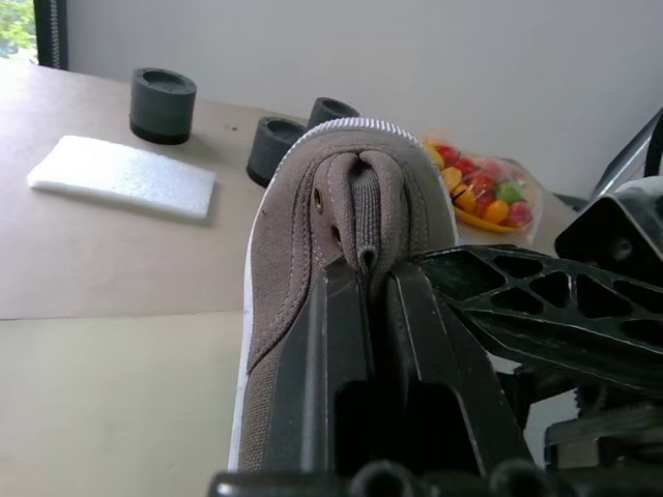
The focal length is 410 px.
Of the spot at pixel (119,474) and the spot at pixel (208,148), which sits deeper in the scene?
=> the spot at pixel (208,148)
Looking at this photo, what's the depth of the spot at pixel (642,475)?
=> 1.9in
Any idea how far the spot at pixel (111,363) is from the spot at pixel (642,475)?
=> 9.5in
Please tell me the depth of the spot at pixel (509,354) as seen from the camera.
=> 3.4in
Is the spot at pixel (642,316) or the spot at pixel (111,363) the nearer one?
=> the spot at pixel (642,316)
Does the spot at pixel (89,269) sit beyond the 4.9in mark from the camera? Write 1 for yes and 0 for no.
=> 1
